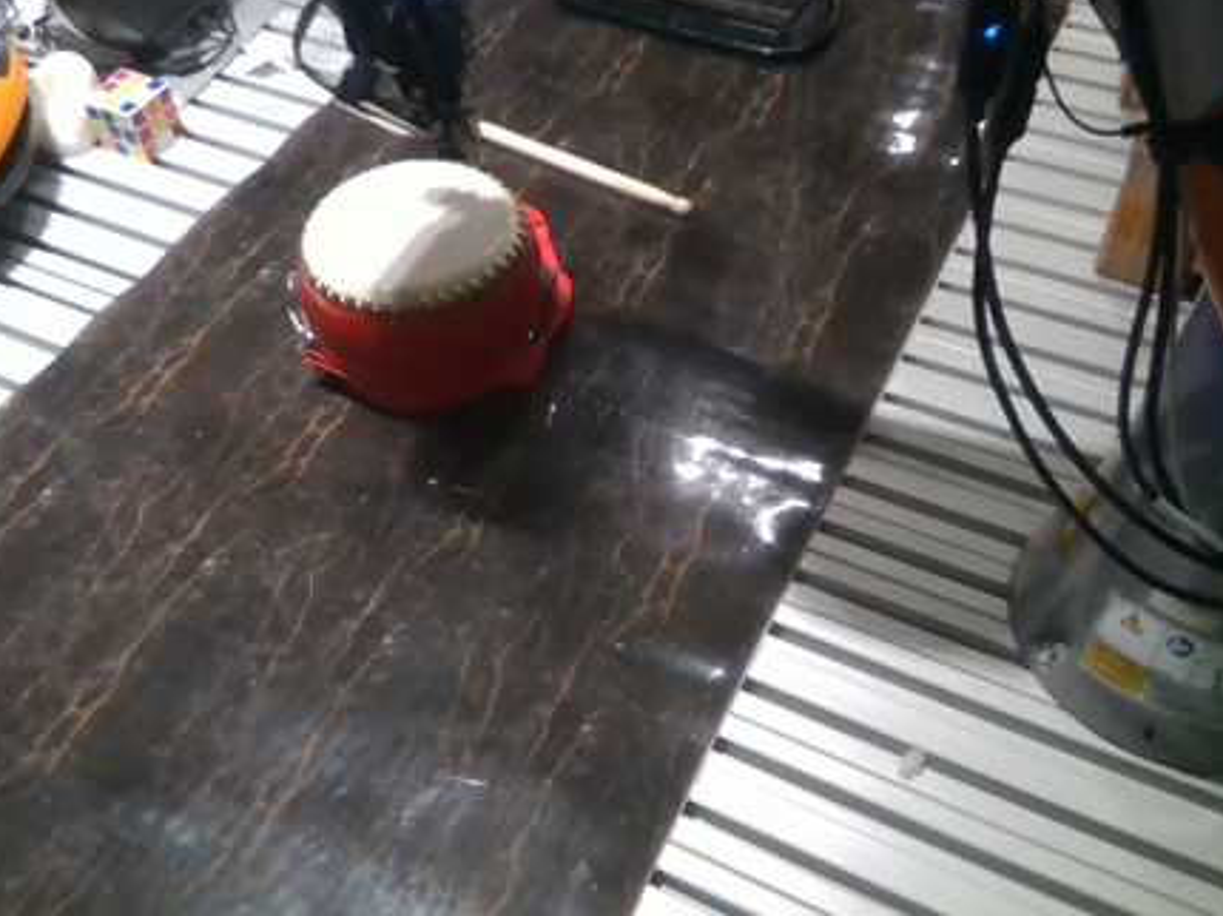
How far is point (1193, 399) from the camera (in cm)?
68.0
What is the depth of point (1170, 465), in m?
0.680
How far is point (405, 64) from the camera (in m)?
0.777
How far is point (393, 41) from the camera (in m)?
0.764
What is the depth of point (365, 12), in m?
0.735
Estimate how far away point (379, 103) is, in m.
0.761
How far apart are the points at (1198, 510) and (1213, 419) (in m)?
0.048
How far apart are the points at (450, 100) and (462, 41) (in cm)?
3.7
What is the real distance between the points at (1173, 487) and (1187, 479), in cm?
0.8
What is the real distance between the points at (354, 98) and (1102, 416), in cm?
46.2
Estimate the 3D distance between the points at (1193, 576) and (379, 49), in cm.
53.2
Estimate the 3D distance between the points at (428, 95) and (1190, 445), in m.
0.478
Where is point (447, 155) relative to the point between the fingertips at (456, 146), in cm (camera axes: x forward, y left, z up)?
-1.8, 0.3, -0.9
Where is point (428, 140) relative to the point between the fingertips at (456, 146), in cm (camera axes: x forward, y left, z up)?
-2.3, 1.5, -0.1
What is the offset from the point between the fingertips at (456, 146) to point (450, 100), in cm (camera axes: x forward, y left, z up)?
-2.4, 0.1, 2.4
